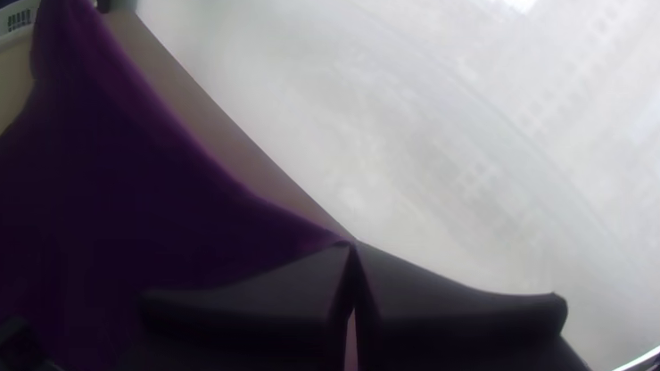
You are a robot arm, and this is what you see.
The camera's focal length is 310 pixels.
Let me know the depth of the point at (588, 98). No need to be exact.
Answer: Depth: 14 inches.
Let me know the depth of the point at (422, 253). No need to be exact.
Answer: Depth: 25 inches.
Let me know the depth of the point at (207, 45). No need to be exact.
Answer: Depth: 29 inches.
Let me know the depth of the point at (341, 170). No need to be exact.
Answer: Depth: 26 inches.
